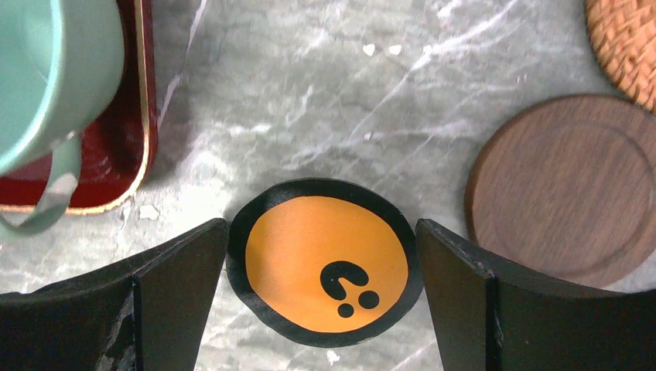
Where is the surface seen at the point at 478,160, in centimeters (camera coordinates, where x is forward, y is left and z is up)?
(14.5, -6.2, 1.0)

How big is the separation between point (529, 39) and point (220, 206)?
0.493ft

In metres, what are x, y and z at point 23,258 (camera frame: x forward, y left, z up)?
(0.158, 0.148, -0.036)

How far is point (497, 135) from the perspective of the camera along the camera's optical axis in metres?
0.141

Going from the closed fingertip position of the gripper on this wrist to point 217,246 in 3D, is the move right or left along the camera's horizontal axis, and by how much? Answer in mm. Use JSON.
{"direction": "left", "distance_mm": 43}

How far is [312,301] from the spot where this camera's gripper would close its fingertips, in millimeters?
37

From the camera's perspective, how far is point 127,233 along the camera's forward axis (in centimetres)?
15.5

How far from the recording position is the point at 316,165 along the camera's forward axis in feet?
0.486

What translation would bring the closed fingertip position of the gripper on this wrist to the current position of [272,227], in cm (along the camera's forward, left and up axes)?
(0.1, 2.2, -0.1)

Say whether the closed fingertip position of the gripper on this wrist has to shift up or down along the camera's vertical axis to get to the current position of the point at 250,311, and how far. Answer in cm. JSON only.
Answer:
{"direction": "down", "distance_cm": 4.4}

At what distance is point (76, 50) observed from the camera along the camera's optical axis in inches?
3.29

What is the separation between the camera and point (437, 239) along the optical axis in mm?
118

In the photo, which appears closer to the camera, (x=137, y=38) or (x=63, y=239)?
(x=137, y=38)

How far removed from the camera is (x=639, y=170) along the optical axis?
0.465 feet

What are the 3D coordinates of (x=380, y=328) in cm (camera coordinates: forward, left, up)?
(16.0, -2.2, -6.9)

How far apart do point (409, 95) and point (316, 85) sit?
0.131ft

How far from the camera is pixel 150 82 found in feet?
0.427

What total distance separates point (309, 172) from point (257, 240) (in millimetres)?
39

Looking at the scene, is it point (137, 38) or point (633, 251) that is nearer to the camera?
point (137, 38)

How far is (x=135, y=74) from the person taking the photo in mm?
137

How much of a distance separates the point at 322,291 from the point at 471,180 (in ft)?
0.275

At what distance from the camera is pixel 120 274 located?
0.084 meters

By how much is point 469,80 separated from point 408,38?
0.102 feet
